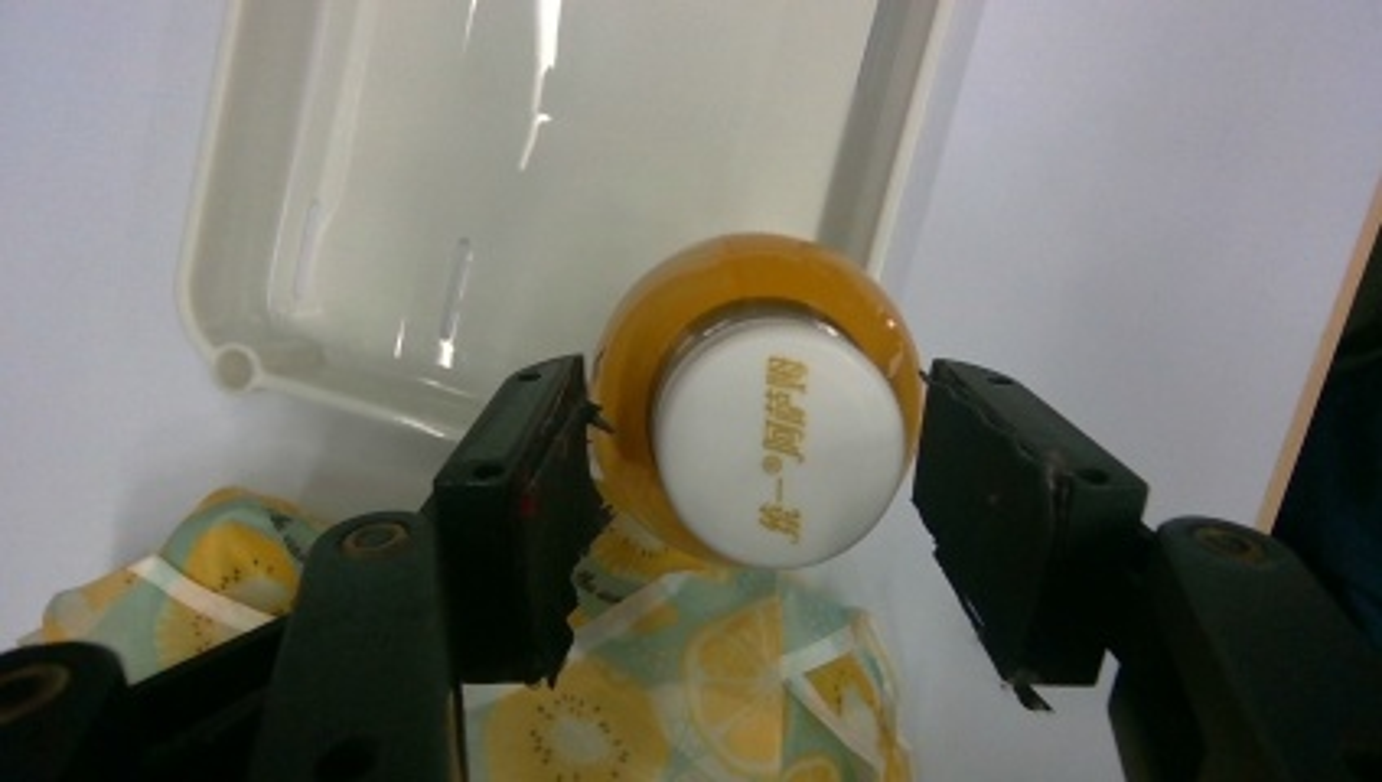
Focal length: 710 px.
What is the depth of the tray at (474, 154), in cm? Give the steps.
Real size ≈ 22.0 cm
Edges: (190, 218), (884, 218)
Apparent size = 884 − 190 = 694 px
Distance = focal length × real size / apparent size = 710 × 22.0 / 694 = 22.5 cm
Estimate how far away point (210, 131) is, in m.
0.21
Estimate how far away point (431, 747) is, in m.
0.05
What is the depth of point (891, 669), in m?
0.26
